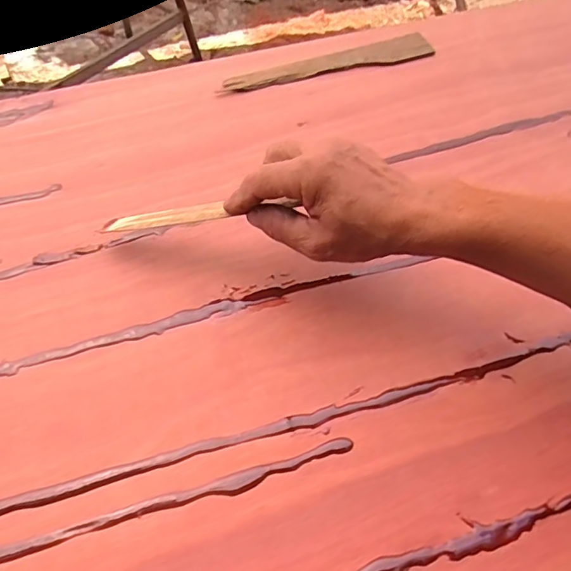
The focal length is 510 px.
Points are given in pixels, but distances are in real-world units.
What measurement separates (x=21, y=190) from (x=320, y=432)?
339 millimetres

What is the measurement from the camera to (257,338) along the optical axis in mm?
385

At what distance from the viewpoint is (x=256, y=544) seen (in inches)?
12.27

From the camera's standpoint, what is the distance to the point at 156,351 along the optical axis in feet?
1.23

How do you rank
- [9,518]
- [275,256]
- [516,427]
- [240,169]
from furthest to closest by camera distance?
1. [240,169]
2. [275,256]
3. [516,427]
4. [9,518]

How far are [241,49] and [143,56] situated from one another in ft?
1.41

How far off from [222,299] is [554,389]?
26.0cm

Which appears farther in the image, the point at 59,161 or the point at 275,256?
the point at 59,161

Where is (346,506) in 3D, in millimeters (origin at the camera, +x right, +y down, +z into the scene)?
(39, 142, 327)

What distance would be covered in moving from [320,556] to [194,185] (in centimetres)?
31.5

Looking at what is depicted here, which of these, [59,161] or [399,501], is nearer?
[399,501]

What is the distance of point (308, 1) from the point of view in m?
2.48

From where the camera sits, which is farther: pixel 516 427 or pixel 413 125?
pixel 413 125

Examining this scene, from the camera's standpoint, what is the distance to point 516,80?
55.6 centimetres

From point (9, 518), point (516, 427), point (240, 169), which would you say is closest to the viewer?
point (9, 518)

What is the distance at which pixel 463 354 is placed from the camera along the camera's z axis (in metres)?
0.39

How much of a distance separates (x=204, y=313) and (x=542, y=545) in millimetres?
277

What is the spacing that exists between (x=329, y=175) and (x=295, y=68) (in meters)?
0.28

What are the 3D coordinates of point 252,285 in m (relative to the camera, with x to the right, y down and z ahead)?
(-0.027, 0.000, 0.414)

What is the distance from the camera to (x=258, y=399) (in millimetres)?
360

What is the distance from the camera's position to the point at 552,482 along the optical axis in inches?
13.38

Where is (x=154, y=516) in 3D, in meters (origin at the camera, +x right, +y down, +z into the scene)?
(-0.083, 0.146, 0.320)

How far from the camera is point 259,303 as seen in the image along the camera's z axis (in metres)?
0.40
